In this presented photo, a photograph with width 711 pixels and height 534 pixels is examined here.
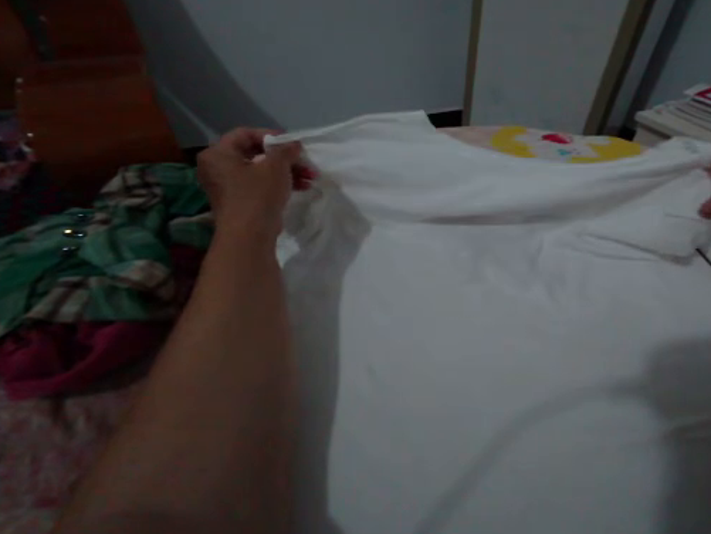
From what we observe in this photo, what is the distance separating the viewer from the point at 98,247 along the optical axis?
0.368 meters

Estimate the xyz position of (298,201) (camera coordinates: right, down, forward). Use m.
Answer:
(-0.053, -0.083, 0.445)

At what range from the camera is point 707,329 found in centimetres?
31.2

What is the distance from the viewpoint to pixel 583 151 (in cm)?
54.8

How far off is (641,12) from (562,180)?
38.31 inches

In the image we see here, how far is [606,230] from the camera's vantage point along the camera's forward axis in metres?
0.388

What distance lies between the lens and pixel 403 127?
0.384 meters

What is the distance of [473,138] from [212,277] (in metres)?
0.482

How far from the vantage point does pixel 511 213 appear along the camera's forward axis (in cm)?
39.5

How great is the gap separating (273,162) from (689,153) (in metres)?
0.328

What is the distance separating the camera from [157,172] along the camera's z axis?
0.436 metres

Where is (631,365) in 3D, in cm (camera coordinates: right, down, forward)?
(20.0, 10.0, 31.1)

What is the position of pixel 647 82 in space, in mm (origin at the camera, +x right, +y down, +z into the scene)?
(903, -765, 1140)

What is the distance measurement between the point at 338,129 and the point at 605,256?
295 millimetres

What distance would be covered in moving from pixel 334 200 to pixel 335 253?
0.220 feet

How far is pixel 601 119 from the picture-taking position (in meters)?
1.071

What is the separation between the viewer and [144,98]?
673 mm

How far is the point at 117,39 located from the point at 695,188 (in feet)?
3.724
